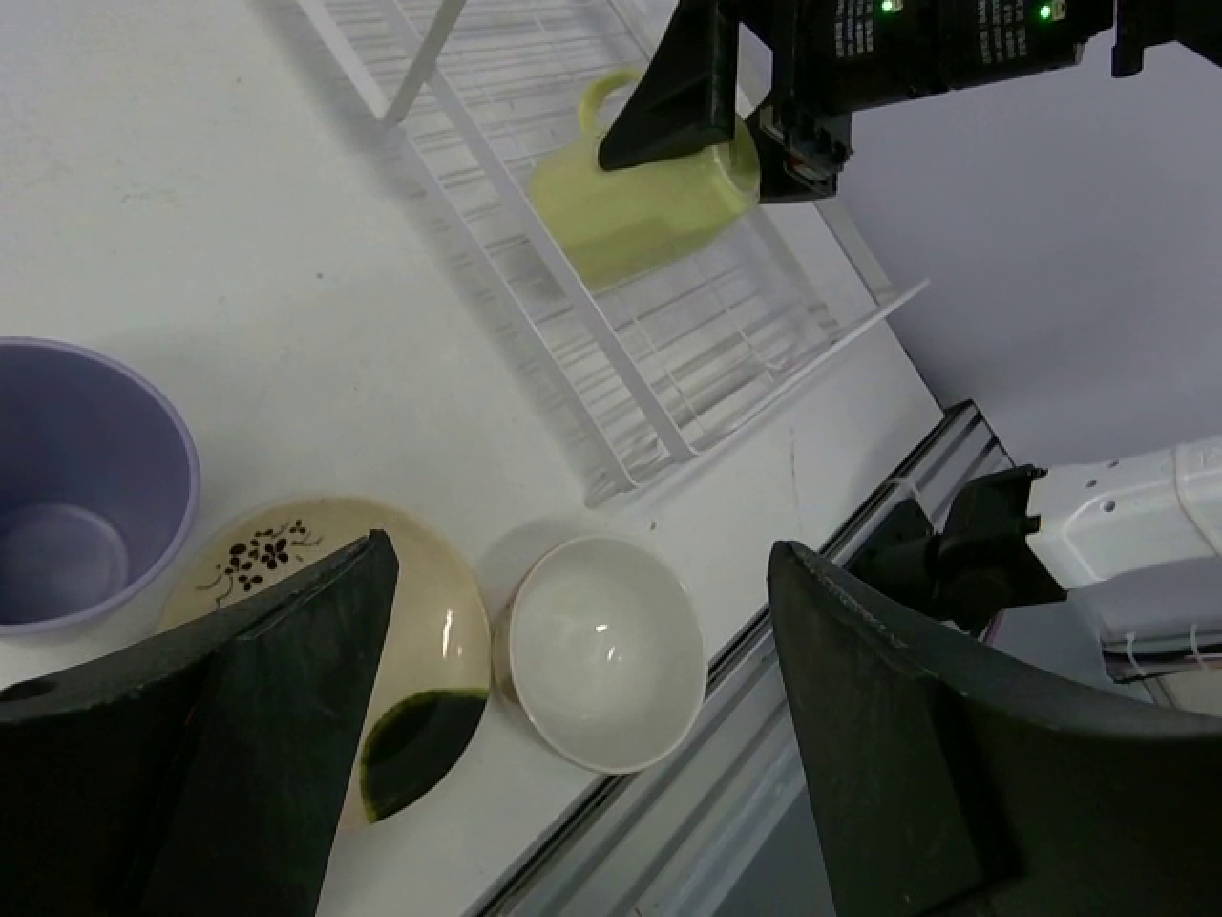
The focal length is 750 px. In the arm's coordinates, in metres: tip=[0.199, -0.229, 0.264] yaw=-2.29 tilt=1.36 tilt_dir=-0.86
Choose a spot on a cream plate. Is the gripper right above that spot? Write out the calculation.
Cream plate: pixel (430, 686)
Spot straight below the gripper: (294, 695)
Error right in the picture ≈ 0.063 m
Error up in the picture ≈ 0.010 m
Picture right, in the arm's axes = (cos(yaw), sin(yaw)) = (cos(-2.29), sin(-2.29)) = (-0.659, -0.752)
Picture up, in the arm's axes = (-sin(yaw), cos(yaw)) = (0.752, -0.659)
Move = error right × picture right + error up × picture up = 0.063 × (-0.659, -0.752) + 0.010 × (0.752, -0.659) = (-0.034, -0.054) m
Target = tip + move = (0.199, -0.229) + (-0.034, -0.054) = (0.165, -0.283) m
Distance to move = √((-0.034)² + (-0.054)²) = 0.064 m
Lined up (within 0.02 m)? 0.064 ≥ 0.02, so no
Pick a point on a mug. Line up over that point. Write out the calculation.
Mug: pixel (621, 224)
Spot straight below the gripper: (294, 695)
Error right in the picture ≈ 0.095 m
Error up in the picture ≈ 0.233 m
Picture right, in the arm's axes = (cos(yaw), sin(yaw)) = (cos(-2.29), sin(-2.29)) = (-0.659, -0.752)
Picture up, in the arm's axes = (-sin(yaw), cos(yaw)) = (0.752, -0.659)
Move = error right × picture right + error up × picture up = 0.095 × (-0.659, -0.752) + 0.233 × (0.752, -0.659) = (0.113, -0.225) m
Target = tip + move = (0.199, -0.229) + (0.113, -0.225) = (0.312, -0.454) m
Distance to move = √(0.113² + (-0.225)²) = 0.252 m
Lined up before the move (within 0.02 m)? 0.252 ≥ 0.02, so no
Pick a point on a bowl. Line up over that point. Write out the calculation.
Bowl: pixel (596, 644)
Spot straight below the gripper: (294, 695)
Error right in the picture ≈ 0.160 m
Error up in the picture ≈ 0.043 m
Picture right, in the arm's axes = (cos(yaw), sin(yaw)) = (cos(-2.29), sin(-2.29)) = (-0.659, -0.752)
Picture up, in the arm's axes = (-sin(yaw), cos(yaw)) = (0.752, -0.659)
Move = error right × picture right + error up × picture up = 0.160 × (-0.659, -0.752) + 0.043 × (0.752, -0.659) = (-0.073, -0.149) m
Target = tip + move = (0.199, -0.229) + (-0.073, -0.149) = (0.126, -0.378) m
Distance to move = √((-0.073)² + (-0.149)²) = 0.166 m
Lined up before the move (within 0.02 m)? 0.166 ≥ 0.02, so no
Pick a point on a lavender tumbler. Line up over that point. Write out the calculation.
Lavender tumbler: pixel (100, 463)
Spot straight below the gripper: (294, 695)
Error right in the picture ≈ -0.098 m
Error up in the picture ≈ 0.074 m
Picture right, in the arm's axes = (cos(yaw), sin(yaw)) = (cos(-2.29), sin(-2.29)) = (-0.659, -0.752)
Picture up, in the arm's axes = (-sin(yaw), cos(yaw)) = (0.752, -0.659)
Move = error right × picture right + error up × picture up = -0.098 × (-0.659, -0.752) + 0.074 × (0.752, -0.659) = (0.120, 0.025) m
Target = tip + move = (0.199, -0.229) + (0.120, 0.025) = (0.319, -0.204) m
Distance to move = √(0.120² + 0.025²) = 0.123 m
Lined up before the move (within 0.02 m)? 0.123 ≥ 0.02, so no
